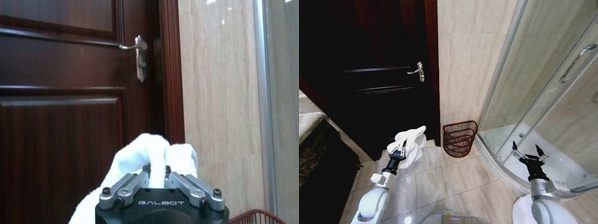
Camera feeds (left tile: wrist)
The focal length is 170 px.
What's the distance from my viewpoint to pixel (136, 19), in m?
0.695 meters
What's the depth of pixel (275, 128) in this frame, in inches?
31.7 inches
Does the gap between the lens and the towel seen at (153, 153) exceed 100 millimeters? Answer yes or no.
yes
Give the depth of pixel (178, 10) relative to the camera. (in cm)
65.2 centimeters
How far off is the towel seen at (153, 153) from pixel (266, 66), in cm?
87.3 centimeters
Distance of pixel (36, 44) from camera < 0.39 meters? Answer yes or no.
no
